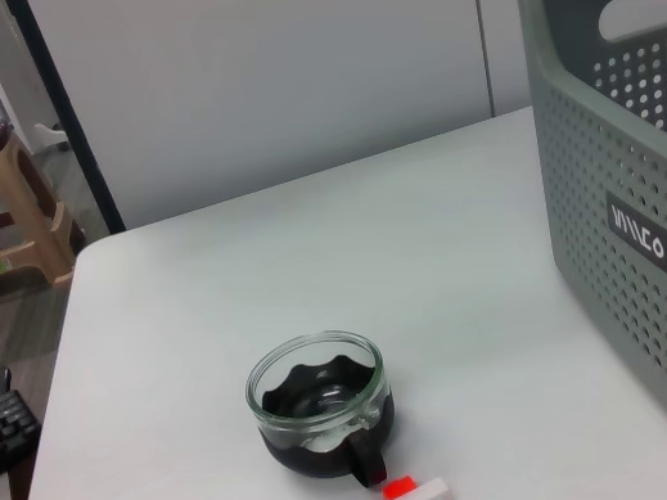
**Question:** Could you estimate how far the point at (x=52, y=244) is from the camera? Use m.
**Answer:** roughly 2.426 metres

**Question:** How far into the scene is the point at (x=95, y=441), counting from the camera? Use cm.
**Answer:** roughly 49.2 centimetres

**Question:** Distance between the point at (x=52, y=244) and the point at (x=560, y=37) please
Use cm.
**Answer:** roughly 219.2 centimetres

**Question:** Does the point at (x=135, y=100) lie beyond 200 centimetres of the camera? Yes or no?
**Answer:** no

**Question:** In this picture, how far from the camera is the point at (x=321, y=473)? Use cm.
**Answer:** roughly 40.0 centimetres

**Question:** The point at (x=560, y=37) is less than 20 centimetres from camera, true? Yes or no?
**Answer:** no

